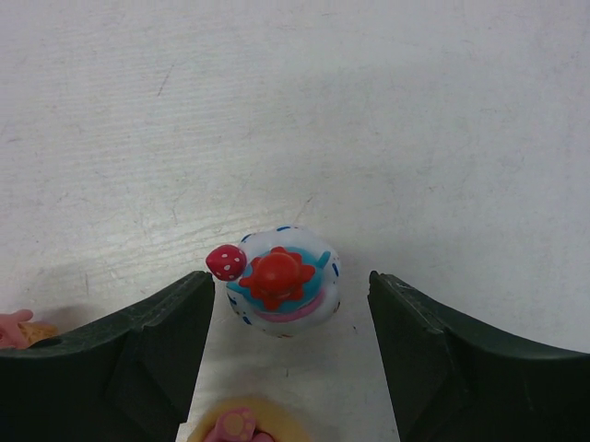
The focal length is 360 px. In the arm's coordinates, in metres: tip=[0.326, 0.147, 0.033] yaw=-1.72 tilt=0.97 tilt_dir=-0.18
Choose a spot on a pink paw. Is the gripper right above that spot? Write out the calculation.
Pink paw: pixel (241, 425)
Spot straight below the gripper: (285, 265)
Offset right in the image ≈ -0.018 m
Offset up in the image ≈ -0.069 m
Image right, in the arm's axes = (cos(yaw), sin(yaw)) = (cos(-1.72), sin(-1.72)) = (-0.149, -0.989)
Image up, in the arm's axes = (-sin(yaw), cos(yaw)) = (0.989, -0.149)
Move = offset right · image right + offset up · image up = -0.018 · (-0.149, -0.989) + (-0.069) · (0.989, -0.149) = (-0.066, 0.028) m
Target = tip + move = (0.326, 0.147) + (-0.066, 0.028) = (0.260, 0.175) m
Length of the move = √((-0.066)² + 0.028²) = 0.072 m
Lined up (within 0.02 m)? 0.072 ≥ 0.02, so no
